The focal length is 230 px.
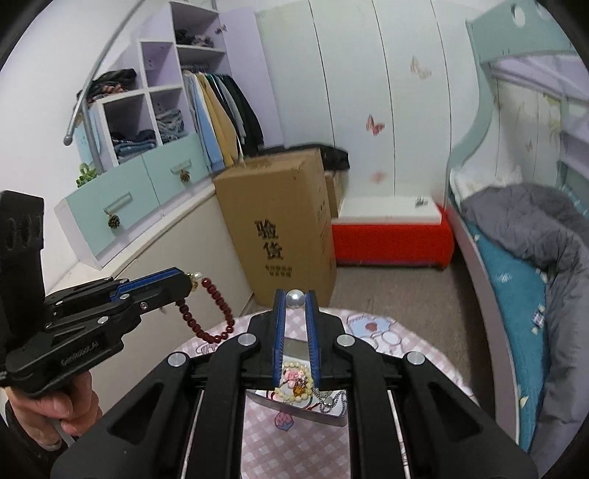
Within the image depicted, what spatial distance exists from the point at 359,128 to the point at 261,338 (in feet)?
4.818

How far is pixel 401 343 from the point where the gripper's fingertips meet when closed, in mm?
266

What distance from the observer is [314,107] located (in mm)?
1281

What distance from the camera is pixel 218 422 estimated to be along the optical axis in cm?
4.2

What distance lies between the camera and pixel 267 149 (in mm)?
1427

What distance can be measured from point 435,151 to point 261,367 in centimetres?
156.0

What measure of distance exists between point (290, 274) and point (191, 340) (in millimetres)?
788

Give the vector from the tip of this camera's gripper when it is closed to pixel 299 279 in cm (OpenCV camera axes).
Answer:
(2.7, 16.7, 103.0)

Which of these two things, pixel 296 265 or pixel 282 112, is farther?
pixel 282 112

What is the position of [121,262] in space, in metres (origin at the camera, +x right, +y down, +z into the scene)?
(-0.579, 0.077, 0.602)

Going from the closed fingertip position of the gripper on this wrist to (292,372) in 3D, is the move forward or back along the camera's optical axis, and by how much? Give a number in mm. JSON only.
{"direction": "forward", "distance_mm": 171}

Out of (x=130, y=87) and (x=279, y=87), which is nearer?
(x=130, y=87)

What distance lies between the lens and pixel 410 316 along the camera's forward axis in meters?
1.081

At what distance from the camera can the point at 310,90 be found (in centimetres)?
122.0

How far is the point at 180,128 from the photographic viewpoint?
95.3cm

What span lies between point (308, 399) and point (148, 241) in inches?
28.76

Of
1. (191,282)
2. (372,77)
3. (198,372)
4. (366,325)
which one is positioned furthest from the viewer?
(372,77)

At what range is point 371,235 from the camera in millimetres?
1268

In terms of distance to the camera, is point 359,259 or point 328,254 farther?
point 359,259

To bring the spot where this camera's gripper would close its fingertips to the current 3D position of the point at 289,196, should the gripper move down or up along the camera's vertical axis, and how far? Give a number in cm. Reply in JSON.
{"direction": "up", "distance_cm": 21.0}

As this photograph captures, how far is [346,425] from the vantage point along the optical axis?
0.217 metres

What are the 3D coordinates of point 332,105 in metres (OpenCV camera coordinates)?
(0.245, -0.848, 1.239)

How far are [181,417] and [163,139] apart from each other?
1.092 m

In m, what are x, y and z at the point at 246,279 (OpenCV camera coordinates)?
(-0.279, 0.231, 1.293)

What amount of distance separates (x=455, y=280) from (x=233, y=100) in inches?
69.17

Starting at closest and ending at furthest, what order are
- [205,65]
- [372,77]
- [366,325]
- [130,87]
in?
[366,325] → [130,87] → [372,77] → [205,65]

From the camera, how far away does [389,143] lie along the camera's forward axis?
1.264m
